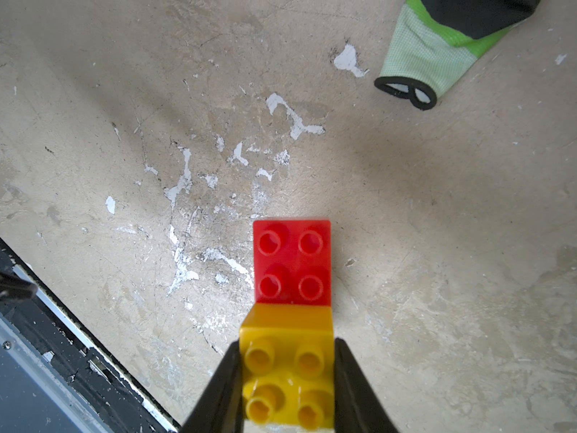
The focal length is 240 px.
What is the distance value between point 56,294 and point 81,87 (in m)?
0.22

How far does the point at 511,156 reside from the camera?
0.20 metres

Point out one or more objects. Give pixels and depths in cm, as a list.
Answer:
- small square yellow plastic brick [288, 329]: 8.1 cm
- long head brick [293, 262]: 9.9 cm

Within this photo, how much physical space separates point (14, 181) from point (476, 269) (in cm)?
48.9

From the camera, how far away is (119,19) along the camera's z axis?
0.24 meters

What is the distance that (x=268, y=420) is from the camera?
0.08 meters

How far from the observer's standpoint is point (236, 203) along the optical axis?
0.24m

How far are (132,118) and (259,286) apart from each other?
0.24m

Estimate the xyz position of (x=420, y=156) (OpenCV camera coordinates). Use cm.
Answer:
(11.5, -4.9, 21.4)

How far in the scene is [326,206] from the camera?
0.749 feet

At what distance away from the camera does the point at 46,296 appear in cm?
27.9

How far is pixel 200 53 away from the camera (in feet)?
0.76

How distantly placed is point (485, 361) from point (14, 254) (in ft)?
1.67

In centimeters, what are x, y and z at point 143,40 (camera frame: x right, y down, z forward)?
(-14.5, -16.4, 24.0)

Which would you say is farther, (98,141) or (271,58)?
(98,141)

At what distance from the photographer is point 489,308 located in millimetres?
216

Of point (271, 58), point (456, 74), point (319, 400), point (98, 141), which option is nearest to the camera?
point (319, 400)

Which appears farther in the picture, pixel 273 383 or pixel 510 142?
pixel 510 142
